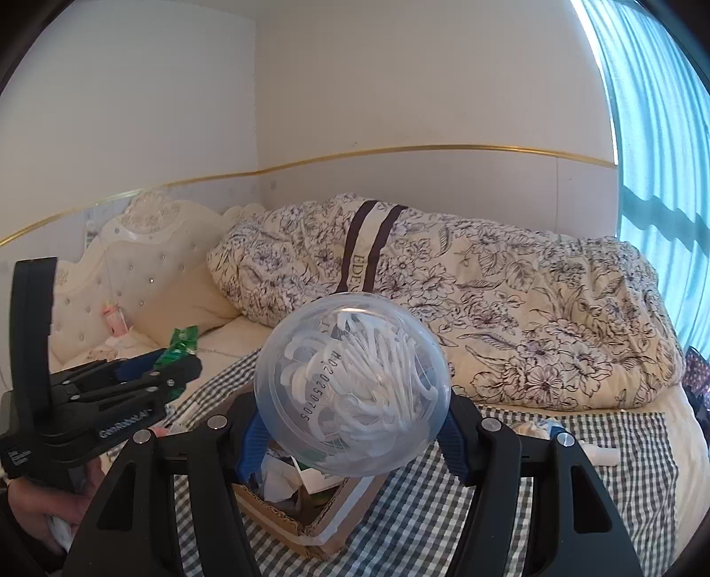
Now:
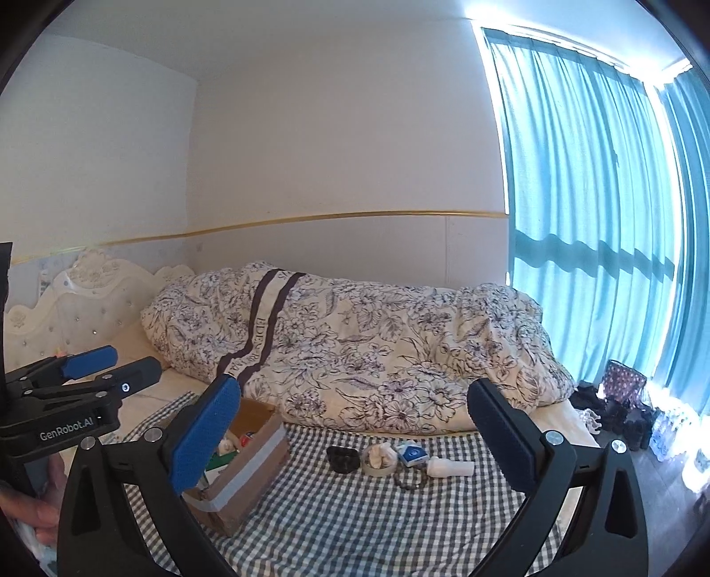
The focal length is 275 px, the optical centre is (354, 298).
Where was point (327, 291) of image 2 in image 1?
[439, 226]
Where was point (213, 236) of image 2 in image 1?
[290, 172]
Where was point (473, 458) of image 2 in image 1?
[614, 444]
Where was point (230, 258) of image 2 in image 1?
[310, 194]
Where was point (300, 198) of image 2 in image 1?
[392, 127]
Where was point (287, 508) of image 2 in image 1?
[408, 516]
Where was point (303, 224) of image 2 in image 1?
[397, 155]
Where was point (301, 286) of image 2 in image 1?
[406, 219]
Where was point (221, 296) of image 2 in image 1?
[306, 230]
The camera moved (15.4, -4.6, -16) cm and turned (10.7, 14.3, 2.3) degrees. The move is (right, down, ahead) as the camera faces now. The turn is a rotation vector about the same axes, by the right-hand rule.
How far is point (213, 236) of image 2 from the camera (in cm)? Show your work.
Same point in image 1: (290, 172)
Lens distortion: too large to triangulate
Depth ≈ 165.0 cm
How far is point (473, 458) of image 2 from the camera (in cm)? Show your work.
Same point in image 1: (614, 444)
Lens distortion: too large to triangulate
Depth ≈ 49.1 cm
